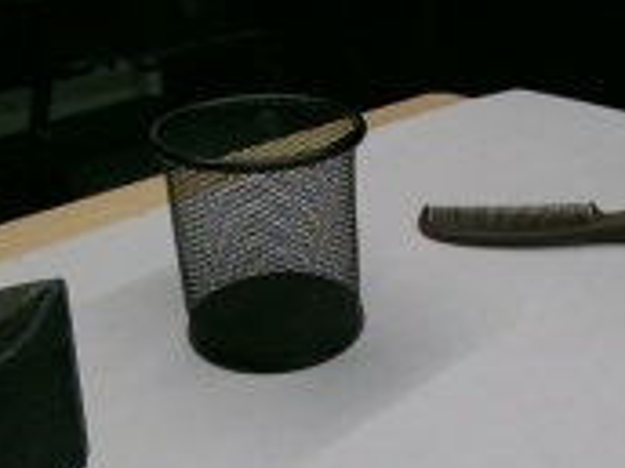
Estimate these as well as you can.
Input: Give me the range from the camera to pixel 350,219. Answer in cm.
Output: About 34.3 centimeters.
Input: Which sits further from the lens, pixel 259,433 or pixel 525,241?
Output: Pixel 525,241.
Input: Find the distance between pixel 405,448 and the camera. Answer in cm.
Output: About 29.6 centimeters.
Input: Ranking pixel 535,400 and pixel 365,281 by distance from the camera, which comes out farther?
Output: Pixel 365,281.
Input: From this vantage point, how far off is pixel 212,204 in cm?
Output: About 31.8 centimeters.
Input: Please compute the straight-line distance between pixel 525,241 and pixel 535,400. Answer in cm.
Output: About 14.3 centimeters.
